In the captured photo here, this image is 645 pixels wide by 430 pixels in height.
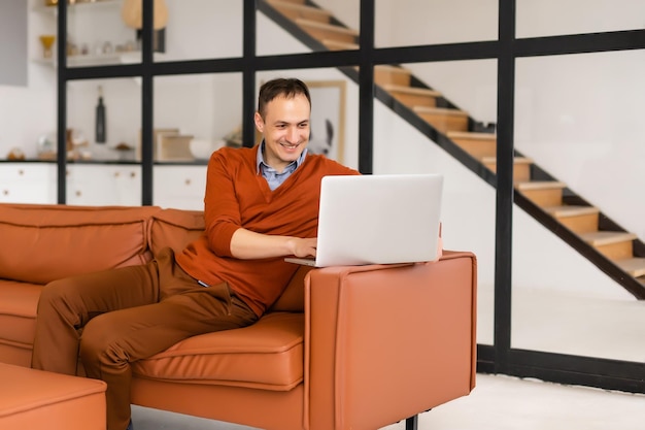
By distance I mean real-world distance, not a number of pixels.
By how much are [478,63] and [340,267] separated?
1.93 m

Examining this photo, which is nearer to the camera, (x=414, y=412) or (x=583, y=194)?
(x=414, y=412)

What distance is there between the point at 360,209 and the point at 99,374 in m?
0.89

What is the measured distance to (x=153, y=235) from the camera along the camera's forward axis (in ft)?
11.9

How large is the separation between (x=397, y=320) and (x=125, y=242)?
1.38 m

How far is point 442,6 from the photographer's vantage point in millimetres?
4273

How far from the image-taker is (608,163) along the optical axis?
12.8ft

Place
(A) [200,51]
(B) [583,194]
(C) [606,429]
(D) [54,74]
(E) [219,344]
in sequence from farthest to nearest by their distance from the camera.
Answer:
(D) [54,74]
(A) [200,51]
(B) [583,194]
(C) [606,429]
(E) [219,344]

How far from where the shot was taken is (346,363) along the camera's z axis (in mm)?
2502

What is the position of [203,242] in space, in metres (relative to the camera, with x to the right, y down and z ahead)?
(-0.40, 0.09, 3.12)

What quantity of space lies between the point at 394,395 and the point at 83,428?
0.87m

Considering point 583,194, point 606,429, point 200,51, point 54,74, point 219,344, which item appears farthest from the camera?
point 54,74

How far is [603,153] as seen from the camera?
392 cm

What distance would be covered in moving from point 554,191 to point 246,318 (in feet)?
5.57

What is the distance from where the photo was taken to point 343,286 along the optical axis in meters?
2.49

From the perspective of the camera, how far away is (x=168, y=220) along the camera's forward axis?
3.58 meters

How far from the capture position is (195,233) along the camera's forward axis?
349 cm

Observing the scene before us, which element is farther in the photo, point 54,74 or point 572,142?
point 54,74

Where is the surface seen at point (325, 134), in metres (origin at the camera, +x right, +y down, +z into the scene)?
(0.01, -0.39, 4.61)

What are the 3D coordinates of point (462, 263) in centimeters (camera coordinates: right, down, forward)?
(44, 15, 299)

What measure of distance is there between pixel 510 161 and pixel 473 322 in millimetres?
1277

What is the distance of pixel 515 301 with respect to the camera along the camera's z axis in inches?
163

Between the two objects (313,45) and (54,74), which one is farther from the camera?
(54,74)
